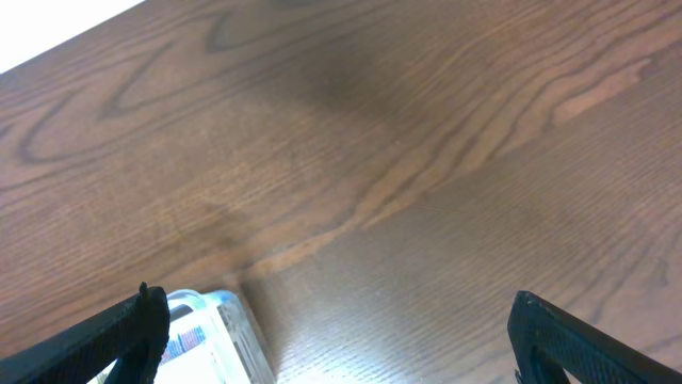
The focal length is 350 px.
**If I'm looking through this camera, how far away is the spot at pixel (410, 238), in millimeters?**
341 mm.

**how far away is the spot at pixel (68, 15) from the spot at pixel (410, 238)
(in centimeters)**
My estimate is 44.6 cm.

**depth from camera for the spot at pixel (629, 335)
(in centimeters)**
Estimated at 31.9 cm.

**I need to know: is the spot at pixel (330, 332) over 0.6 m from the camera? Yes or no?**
no

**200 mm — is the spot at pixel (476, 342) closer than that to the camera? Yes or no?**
no

